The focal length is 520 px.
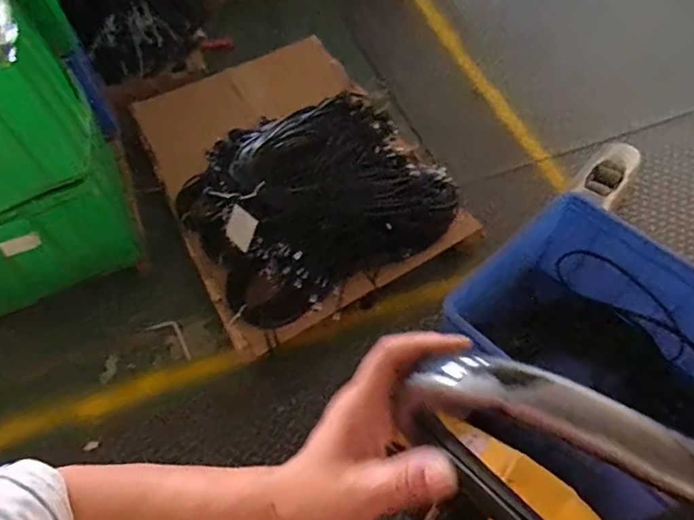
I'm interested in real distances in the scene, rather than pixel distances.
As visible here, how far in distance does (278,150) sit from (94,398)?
0.86m

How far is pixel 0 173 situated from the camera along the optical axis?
1.14 meters

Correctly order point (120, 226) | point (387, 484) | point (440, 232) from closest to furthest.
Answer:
1. point (387, 484)
2. point (120, 226)
3. point (440, 232)

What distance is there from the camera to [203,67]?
6.778 ft

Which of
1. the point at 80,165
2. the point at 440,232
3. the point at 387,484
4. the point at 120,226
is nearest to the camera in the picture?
the point at 387,484

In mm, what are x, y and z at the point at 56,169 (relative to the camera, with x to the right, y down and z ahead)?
(-678, -211, 1194)

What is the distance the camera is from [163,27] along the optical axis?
73.52 inches

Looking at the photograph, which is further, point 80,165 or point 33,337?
point 33,337

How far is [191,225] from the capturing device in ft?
5.00

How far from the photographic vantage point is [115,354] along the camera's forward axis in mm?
1499

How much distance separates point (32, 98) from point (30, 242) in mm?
446

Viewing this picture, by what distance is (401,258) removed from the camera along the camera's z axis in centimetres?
153.1

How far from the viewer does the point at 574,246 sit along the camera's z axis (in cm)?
136.7

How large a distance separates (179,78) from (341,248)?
108.7 cm

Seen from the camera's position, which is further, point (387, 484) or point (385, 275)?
point (385, 275)

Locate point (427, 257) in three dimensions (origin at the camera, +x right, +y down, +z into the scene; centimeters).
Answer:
(23.9, -0.7, 155.7)

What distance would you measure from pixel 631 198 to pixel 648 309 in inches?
22.40

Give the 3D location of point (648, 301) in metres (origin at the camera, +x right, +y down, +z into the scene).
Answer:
(0.767, 0.107, 1.346)

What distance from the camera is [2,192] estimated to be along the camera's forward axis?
1181 millimetres

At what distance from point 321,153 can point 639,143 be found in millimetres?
1198

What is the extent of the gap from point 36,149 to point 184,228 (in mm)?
449

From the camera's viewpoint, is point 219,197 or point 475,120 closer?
point 219,197

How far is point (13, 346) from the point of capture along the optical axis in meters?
1.47
